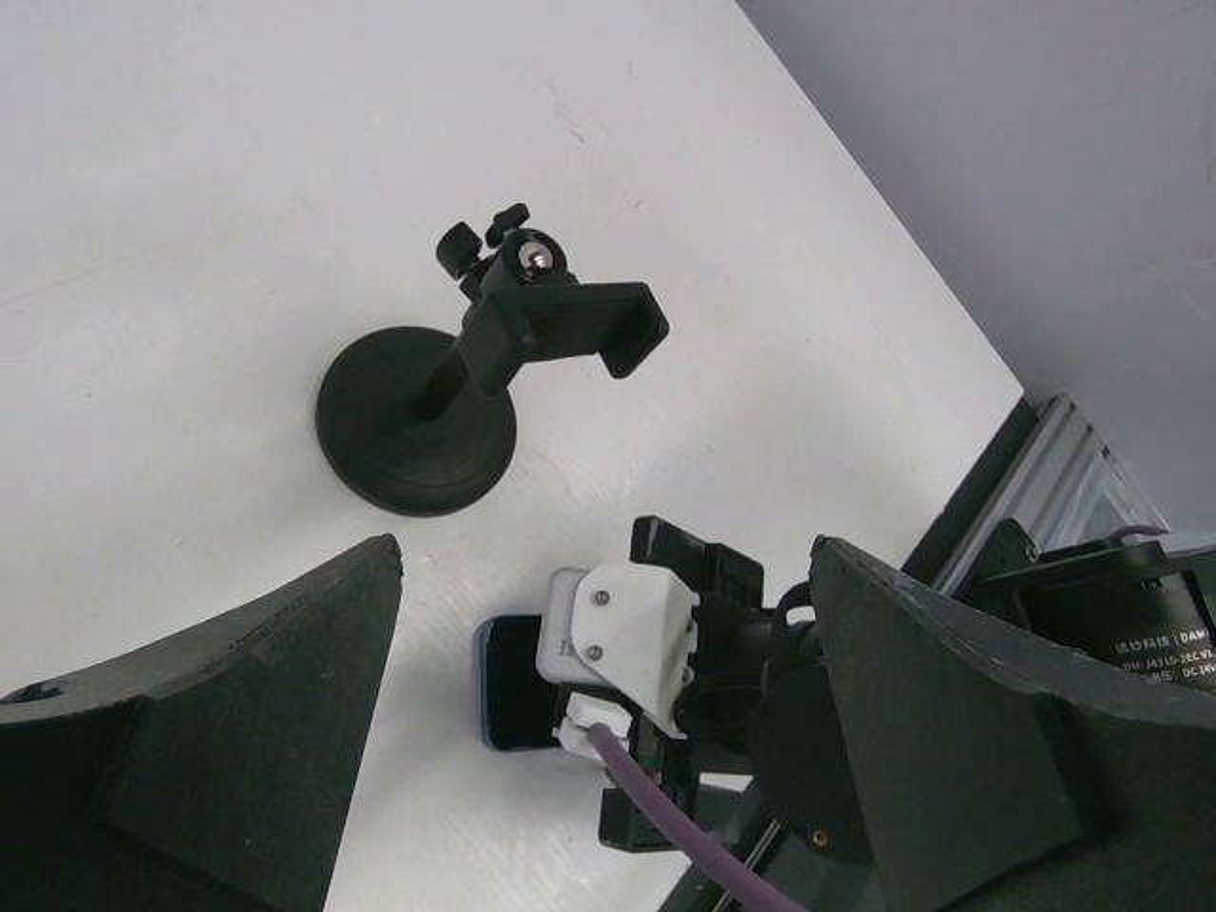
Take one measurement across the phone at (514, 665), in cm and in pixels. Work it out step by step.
True span ≈ 6.8 cm
Opposite edges: (510, 615), (523, 750)
Span in the image = √((523 - 510)² + (750 - 615)²) = 136 px
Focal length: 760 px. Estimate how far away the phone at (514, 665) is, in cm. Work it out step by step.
Depth = focal length · true span / span in the image = 760 · 6.8 / 136 = 38.0 cm
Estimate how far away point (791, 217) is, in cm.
64.5
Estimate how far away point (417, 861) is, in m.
0.358
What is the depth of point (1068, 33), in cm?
60.9
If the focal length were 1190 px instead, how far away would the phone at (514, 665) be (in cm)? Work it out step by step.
Depth = focal length · true span / span in the image = 1190 · 6.8 / 136 = 59.5 cm
